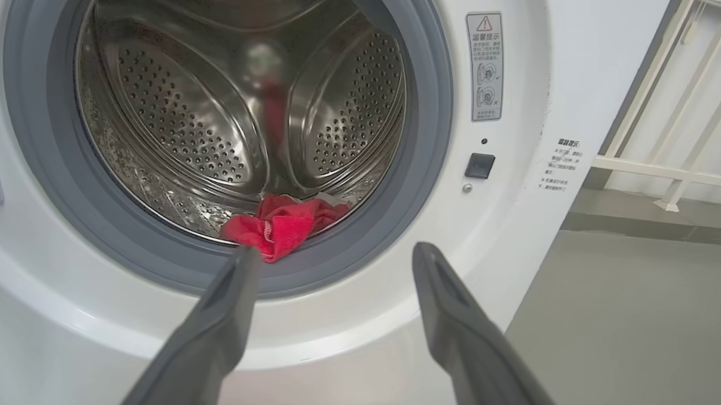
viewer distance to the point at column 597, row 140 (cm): 32
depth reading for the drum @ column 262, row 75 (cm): 61
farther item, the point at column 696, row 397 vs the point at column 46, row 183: point at column 696, row 397
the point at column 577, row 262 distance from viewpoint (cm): 114
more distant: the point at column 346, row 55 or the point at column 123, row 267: point at column 346, row 55
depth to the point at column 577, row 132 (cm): 31
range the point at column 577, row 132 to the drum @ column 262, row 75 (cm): 47
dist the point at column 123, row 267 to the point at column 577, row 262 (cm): 117
